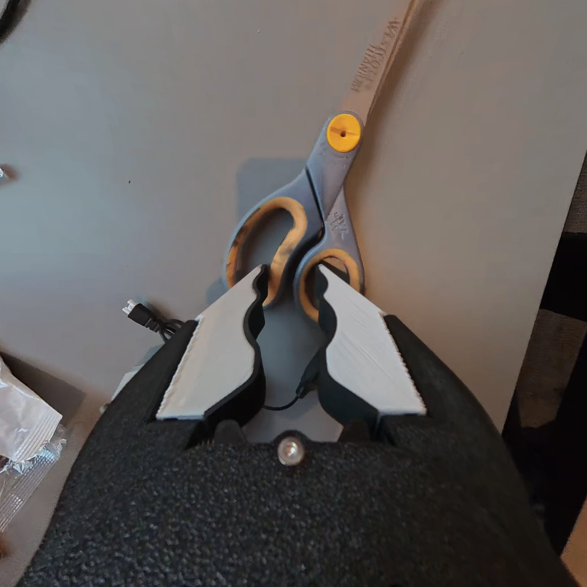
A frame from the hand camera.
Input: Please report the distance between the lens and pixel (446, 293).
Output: 154 mm
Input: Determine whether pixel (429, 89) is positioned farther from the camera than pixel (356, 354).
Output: Yes
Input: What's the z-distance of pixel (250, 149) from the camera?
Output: 138 mm
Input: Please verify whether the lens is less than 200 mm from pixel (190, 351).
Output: Yes
